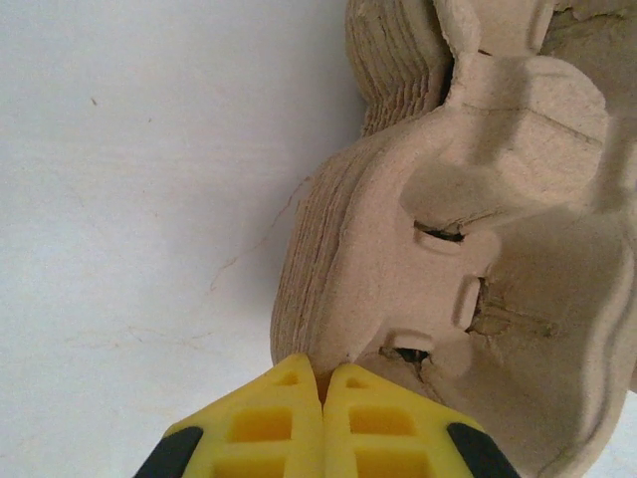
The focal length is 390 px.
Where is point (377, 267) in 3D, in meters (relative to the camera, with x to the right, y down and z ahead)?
(0.014, 0.007, 0.097)

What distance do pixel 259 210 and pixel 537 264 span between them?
0.369ft

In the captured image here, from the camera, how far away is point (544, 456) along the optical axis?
0.404ft

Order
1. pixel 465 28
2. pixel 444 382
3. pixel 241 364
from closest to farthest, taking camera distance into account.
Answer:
1. pixel 465 28
2. pixel 444 382
3. pixel 241 364

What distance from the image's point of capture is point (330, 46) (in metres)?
0.175

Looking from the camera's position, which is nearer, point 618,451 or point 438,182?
point 438,182

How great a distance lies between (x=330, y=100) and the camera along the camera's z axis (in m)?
0.176

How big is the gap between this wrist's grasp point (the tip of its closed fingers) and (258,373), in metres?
0.088

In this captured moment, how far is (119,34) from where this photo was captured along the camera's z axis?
151mm

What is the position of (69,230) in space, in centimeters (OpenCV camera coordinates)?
(-9.6, -0.3, 14.9)

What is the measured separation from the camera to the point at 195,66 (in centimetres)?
15.9

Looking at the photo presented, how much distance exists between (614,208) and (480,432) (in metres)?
0.101

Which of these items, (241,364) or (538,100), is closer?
(538,100)

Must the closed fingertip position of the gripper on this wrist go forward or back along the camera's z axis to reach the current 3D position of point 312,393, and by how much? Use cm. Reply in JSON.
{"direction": "back", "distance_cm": 1.9}

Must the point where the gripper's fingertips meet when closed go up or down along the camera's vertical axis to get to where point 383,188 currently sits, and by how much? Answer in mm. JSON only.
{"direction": "up", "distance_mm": 47}

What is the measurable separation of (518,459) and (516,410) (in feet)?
0.052

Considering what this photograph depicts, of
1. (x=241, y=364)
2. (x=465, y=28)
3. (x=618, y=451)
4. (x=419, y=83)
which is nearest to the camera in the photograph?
(x=465, y=28)

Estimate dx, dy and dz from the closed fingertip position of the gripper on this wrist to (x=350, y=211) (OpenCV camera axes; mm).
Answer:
(6, -41, 4)

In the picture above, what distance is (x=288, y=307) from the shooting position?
0.387ft

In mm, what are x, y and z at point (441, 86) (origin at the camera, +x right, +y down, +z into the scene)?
(36, -45, 115)

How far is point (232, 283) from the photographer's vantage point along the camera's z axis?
16.7 cm

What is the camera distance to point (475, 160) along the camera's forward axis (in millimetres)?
107

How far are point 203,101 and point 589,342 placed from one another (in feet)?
0.543

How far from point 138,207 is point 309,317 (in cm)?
9.4

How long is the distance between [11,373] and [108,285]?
0.047 metres

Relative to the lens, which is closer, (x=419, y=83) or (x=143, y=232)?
(x=419, y=83)

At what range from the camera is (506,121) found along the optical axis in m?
0.104
